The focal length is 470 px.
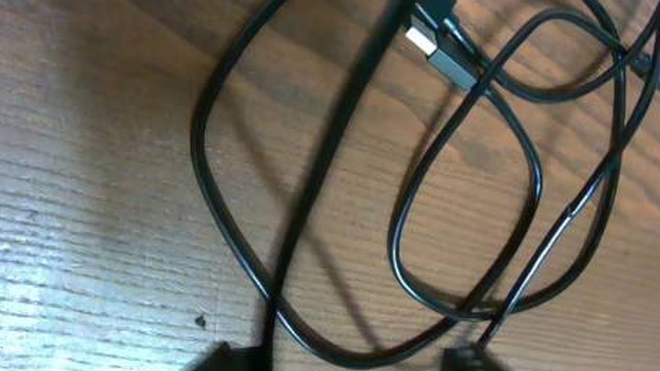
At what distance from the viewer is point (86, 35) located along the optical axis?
0.133 meters

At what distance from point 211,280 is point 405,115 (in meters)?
0.092

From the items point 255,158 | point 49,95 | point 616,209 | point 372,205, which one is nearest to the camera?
point 49,95

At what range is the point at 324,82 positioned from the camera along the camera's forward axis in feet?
0.531

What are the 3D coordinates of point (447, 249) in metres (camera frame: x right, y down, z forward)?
(0.050, 0.027, 0.195)

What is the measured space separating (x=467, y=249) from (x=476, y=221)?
0.013m

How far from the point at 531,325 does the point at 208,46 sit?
0.194 meters

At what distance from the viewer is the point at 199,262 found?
6.17 inches

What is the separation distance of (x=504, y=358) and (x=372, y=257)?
0.321ft

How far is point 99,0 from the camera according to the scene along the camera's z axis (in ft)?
0.437

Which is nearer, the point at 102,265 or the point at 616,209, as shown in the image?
the point at 102,265

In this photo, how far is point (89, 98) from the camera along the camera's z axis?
13.6 cm

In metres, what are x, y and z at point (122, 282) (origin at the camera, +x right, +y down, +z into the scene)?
(-0.066, 0.031, 0.148)

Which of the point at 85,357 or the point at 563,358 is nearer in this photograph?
the point at 85,357

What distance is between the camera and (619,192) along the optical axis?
0.231 metres

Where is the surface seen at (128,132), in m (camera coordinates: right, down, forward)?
(-0.060, -0.016, 0.141)

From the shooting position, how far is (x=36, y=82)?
0.131 m

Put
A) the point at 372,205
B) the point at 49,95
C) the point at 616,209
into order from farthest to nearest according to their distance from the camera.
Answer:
1. the point at 616,209
2. the point at 372,205
3. the point at 49,95

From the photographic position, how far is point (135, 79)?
0.140 m

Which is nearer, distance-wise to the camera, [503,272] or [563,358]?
[503,272]

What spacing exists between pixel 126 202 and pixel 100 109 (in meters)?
0.028

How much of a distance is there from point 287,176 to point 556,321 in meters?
0.165

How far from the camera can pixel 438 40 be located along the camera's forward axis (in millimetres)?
170
